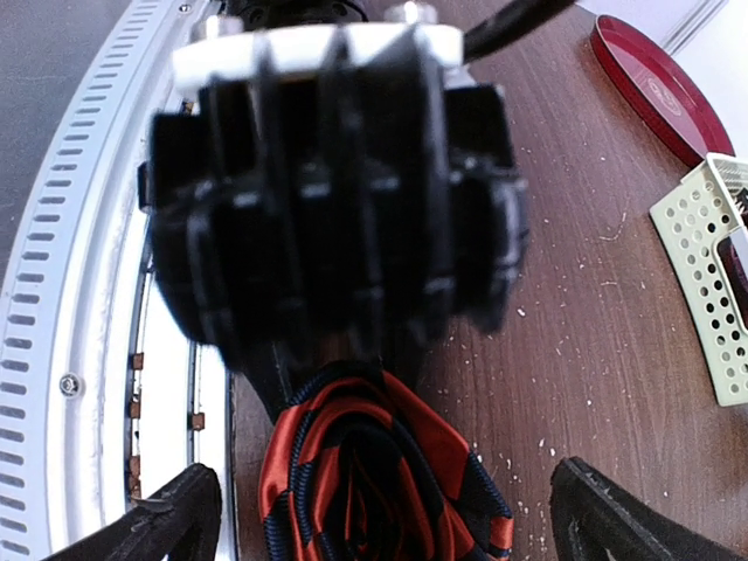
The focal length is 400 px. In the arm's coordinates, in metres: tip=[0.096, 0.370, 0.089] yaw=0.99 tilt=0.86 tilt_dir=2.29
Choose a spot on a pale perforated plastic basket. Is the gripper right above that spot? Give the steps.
Pale perforated plastic basket: at (699, 213)
Where the gripper would land: (364, 482)
Offset right in the picture ≈ 0.278 m
Offset up in the picture ≈ 0.154 m
Picture right, in the arm's axes = (cos(yaw), sin(yaw)) = (cos(0.99), sin(0.99)) = (0.549, 0.836)
Picture up, in the arm's axes = (-sin(yaw), cos(yaw)) = (-0.836, 0.549)
Move = offset right × picture right + offset up × picture up = 0.278 × (0.549, 0.836) + 0.154 × (-0.836, 0.549) = (0.024, 0.317) m
New position = tip + move = (0.096, 0.370) + (0.024, 0.317) = (0.120, 0.687) m
Distance to move = √(0.024² + 0.317²) = 0.318 m
Lined up (within 0.02 m)? 0.318 ≥ 0.02, so no
